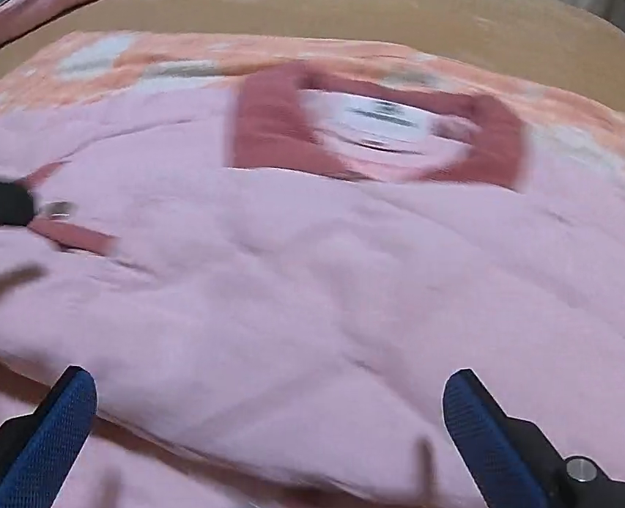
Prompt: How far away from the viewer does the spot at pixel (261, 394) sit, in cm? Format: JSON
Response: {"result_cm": 14.4}

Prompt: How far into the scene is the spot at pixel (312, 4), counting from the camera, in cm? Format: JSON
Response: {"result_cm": 71.3}

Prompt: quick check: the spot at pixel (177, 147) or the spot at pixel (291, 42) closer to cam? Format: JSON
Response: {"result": "spot at pixel (177, 147)"}

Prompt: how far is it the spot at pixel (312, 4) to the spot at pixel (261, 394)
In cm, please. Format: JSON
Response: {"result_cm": 75.1}

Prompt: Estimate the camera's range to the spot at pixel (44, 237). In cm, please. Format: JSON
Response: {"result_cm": 18.5}

